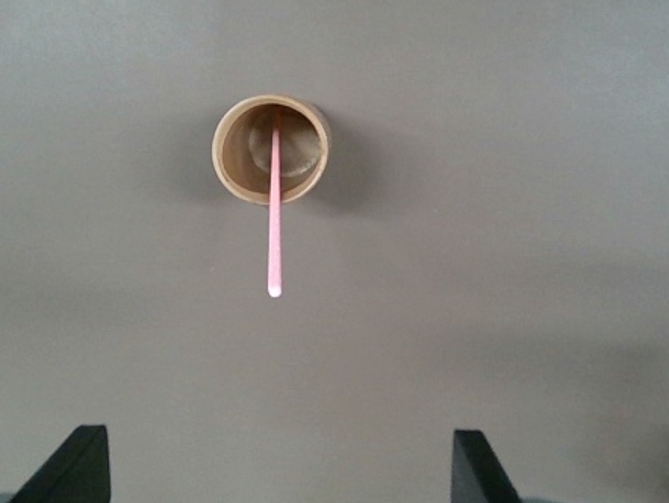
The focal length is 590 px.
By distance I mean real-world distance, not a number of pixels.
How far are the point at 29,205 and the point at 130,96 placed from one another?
149 millimetres

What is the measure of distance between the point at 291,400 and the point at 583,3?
18.12 inches

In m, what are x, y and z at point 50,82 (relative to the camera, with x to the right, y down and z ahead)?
(-0.264, -0.157, 0.531)

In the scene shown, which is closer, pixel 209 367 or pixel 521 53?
pixel 521 53

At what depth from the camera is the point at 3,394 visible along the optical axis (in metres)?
0.612

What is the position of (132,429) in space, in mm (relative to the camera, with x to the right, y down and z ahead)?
(-212, 187, 616)

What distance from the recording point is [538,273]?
0.560 metres

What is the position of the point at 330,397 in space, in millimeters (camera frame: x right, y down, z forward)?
(-4, 148, 599)

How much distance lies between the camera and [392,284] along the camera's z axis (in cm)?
56.7

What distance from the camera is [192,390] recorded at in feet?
1.978

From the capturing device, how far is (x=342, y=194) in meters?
0.548

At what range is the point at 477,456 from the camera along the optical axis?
0.134 m

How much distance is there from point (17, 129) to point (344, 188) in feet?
1.033

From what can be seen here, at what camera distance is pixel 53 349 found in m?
0.597

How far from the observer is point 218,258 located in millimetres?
567

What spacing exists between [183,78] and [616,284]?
0.449 meters

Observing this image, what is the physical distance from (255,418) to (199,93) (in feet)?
1.081

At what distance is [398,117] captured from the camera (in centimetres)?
52.9

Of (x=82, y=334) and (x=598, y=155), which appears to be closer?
(x=598, y=155)

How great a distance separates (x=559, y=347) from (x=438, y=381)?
122 mm

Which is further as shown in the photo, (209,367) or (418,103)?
(209,367)
